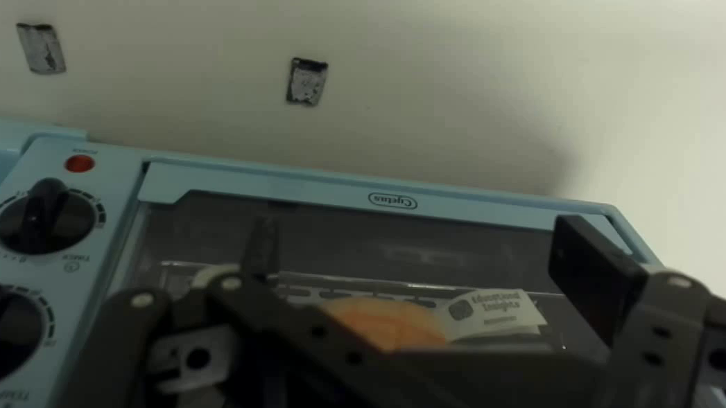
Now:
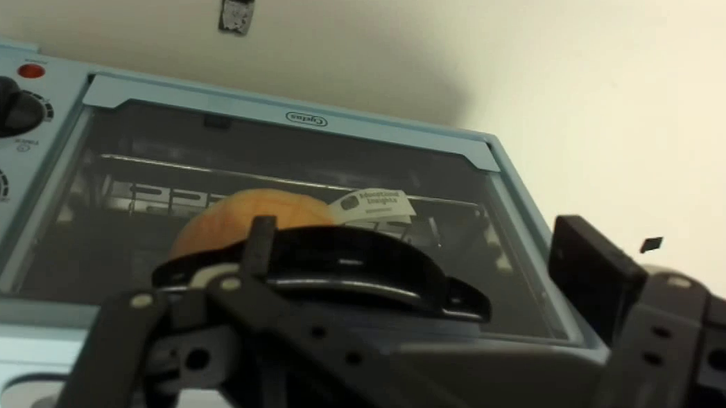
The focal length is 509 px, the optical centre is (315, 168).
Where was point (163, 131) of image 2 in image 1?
[230, 227]
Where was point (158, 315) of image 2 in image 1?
on the gripper
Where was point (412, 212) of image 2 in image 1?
[541, 320]
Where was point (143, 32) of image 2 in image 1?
[201, 108]
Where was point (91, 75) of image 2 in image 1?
[146, 162]
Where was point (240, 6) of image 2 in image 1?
[311, 75]
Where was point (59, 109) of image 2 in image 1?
[112, 209]
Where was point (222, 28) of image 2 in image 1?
[290, 99]
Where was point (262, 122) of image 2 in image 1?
[342, 209]
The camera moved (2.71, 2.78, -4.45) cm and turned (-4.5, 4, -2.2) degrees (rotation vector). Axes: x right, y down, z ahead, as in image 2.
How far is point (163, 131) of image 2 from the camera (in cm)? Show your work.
Match in image 1: (230, 227)
Lens distortion: small
Without the rotation = (230, 227) rotated by (4.5, -4, 2.2) degrees = (192, 183)
Shift in y = 183 - 131 = 52 px
Pixels from centre = 183 - 168 = 15 px
Depth = (focal length * move down - pixels from centre * move ahead) / shift = (509 * 2.78 - 15 * (-4.45)) / 52 = (1415.02 - (-66.75)) / 52 = 1481.77 / 52 = 28.5 cm
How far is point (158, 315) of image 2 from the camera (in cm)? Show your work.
Match in image 1: it moves with the camera, so can't triangulate
Depth by eye: about 10.4 cm
